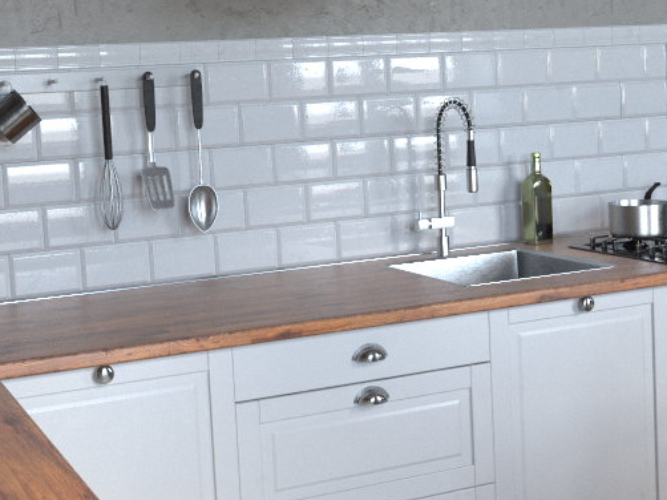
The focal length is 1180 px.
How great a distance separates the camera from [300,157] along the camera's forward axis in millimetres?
3386

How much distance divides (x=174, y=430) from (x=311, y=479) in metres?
0.36

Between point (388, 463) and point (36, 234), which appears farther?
point (36, 234)

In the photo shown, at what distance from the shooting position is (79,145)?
10.2 ft

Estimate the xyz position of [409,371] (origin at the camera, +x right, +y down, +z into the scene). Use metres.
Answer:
(0.18, 0.28, 2.80)

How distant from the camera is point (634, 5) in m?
3.90

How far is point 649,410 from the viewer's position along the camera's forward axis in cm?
313

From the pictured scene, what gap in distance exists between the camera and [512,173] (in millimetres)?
3707

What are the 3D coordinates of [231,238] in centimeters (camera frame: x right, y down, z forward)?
(-29, -3, 332)

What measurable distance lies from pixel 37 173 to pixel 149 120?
1.07ft

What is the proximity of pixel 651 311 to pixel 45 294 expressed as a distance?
159 cm

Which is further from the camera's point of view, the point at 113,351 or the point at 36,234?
the point at 36,234

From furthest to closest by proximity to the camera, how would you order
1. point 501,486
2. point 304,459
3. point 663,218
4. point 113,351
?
1. point 663,218
2. point 501,486
3. point 304,459
4. point 113,351

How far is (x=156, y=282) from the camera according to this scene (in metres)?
3.24

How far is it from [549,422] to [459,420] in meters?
0.26

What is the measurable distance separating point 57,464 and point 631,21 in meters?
2.81

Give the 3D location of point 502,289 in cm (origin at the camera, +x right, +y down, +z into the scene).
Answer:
(41, 9, 292)

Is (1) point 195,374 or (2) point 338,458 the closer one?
(1) point 195,374

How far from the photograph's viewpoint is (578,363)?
301 cm

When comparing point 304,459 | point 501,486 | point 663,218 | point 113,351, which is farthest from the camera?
point 663,218

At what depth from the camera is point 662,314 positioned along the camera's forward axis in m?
3.11

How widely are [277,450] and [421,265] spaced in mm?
952

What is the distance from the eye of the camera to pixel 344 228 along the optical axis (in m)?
3.47
